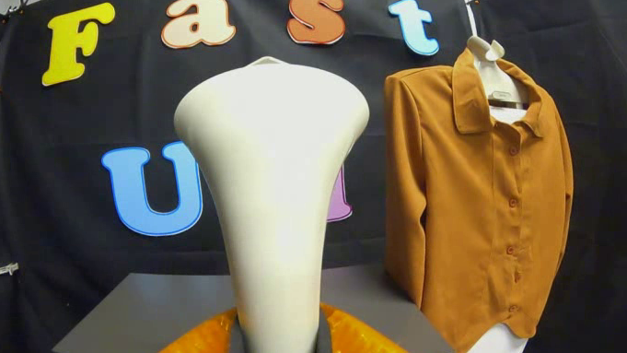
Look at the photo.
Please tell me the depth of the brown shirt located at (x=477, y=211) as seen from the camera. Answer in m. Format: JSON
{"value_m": 0.454}
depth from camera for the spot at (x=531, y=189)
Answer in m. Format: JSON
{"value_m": 0.466}
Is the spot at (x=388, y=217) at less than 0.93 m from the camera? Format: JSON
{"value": true}
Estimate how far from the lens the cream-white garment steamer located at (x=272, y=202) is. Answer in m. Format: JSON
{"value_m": 0.107}
